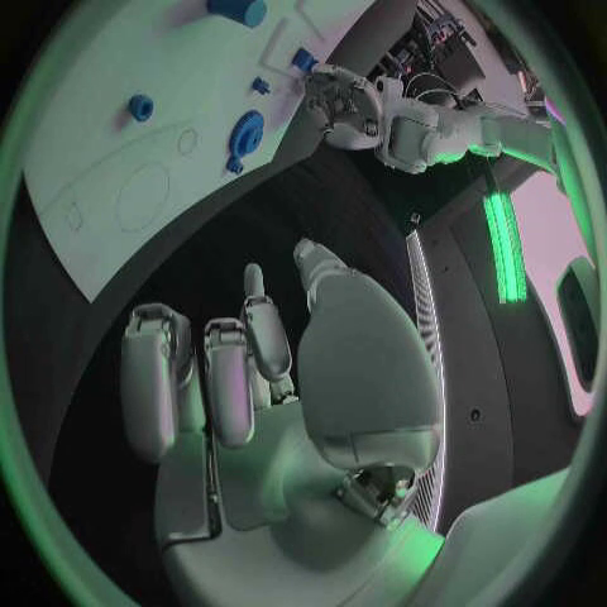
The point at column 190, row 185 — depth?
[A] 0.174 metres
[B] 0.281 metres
[A]
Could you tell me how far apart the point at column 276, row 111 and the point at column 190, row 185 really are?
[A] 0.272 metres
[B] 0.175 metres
[B]
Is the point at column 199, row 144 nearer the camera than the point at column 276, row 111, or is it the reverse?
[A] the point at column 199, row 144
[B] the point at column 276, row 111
[A]
